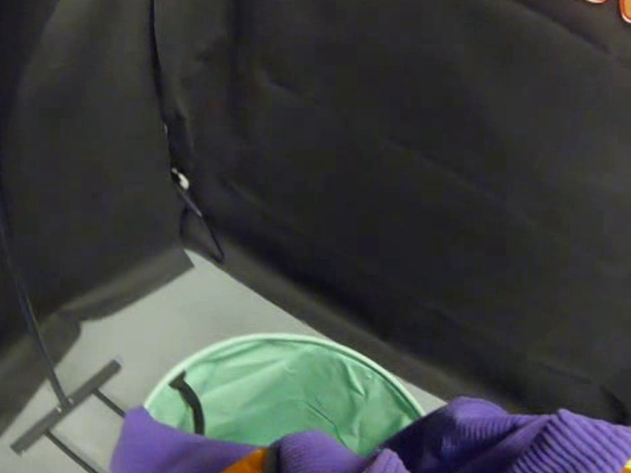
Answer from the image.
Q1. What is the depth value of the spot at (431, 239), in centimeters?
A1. The depth is 60.7 cm.

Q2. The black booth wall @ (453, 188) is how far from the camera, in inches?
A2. About 21.6 in from the camera.

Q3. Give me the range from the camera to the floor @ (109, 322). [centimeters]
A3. Somewhere near 64.8 cm.

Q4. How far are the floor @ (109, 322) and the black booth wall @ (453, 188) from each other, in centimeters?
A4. Just about 59.5 cm.

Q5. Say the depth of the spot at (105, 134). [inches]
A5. The depth is 22.9 in.

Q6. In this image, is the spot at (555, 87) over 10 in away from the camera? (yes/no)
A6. Yes.

